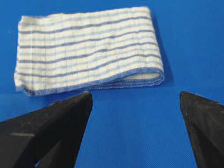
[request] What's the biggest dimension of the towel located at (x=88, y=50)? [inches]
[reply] Approximately 7.2 in.
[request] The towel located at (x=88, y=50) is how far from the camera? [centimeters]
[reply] Approximately 38.1 cm.
